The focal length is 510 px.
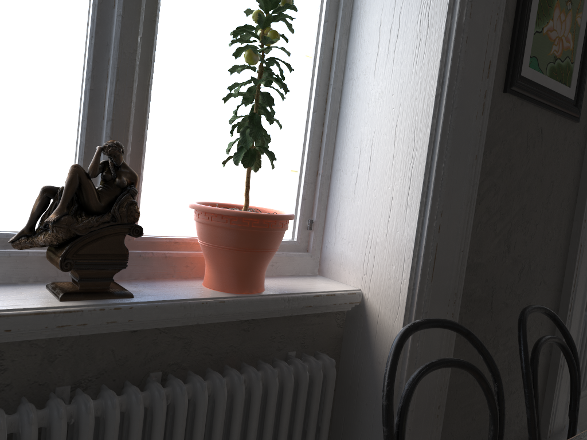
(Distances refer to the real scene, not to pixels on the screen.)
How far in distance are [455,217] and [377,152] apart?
0.29 meters

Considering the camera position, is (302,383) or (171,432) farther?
(302,383)

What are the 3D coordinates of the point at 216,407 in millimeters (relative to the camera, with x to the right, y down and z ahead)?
(-226, 428, 1160)

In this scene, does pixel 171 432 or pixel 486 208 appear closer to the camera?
pixel 171 432

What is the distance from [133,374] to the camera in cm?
113

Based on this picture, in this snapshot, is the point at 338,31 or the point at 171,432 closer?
the point at 171,432

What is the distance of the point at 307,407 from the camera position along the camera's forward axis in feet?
4.53

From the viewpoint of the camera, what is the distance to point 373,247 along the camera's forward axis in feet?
4.81

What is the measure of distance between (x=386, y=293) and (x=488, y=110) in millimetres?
590

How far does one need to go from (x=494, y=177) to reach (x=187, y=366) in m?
1.04

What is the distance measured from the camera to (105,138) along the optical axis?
117 cm

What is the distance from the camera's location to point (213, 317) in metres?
1.20

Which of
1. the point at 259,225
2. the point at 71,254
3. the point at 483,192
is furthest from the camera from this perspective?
the point at 483,192

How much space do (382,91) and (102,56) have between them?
0.75 metres

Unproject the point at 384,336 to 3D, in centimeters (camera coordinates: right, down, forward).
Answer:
(19, 33, 142)

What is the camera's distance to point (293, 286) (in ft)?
4.64

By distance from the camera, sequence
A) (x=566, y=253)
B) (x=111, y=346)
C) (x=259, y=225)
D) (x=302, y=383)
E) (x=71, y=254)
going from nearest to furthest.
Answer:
(x=71, y=254), (x=111, y=346), (x=259, y=225), (x=302, y=383), (x=566, y=253)

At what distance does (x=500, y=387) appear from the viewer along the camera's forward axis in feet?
4.07

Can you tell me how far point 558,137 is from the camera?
5.89ft

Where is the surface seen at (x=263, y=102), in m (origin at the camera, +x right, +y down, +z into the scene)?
(-0.13, -0.28, 1.23)

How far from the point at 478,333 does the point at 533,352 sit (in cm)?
23

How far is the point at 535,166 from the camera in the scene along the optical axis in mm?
1717

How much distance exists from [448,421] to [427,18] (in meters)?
1.20
